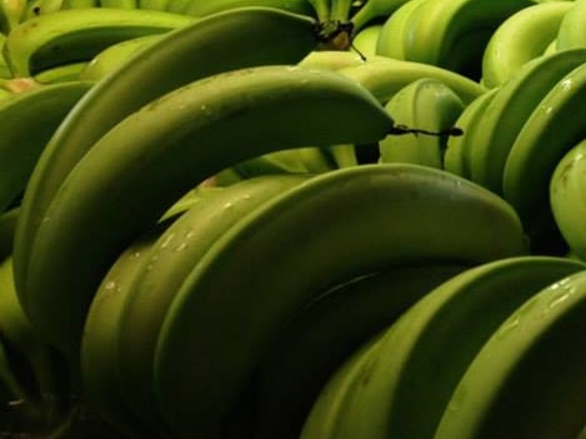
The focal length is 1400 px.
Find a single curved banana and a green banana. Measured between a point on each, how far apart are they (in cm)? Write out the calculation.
Single curved banana: pixel (153, 84), depth ~ 63.3 cm
Green banana: pixel (171, 176), depth ~ 58.0 cm
Offset in the image plane ~ 4.4 cm
Depth offset = 63.3 - 58.0 = 5.3 cm
Total distance = sqrt(offset in the image plane**2 + depth offset**2) = sqrt(4.4**2 + 5.3**2) = 6.9 cm
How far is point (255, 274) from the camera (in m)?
0.528
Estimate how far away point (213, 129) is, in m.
0.578
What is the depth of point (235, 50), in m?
0.655
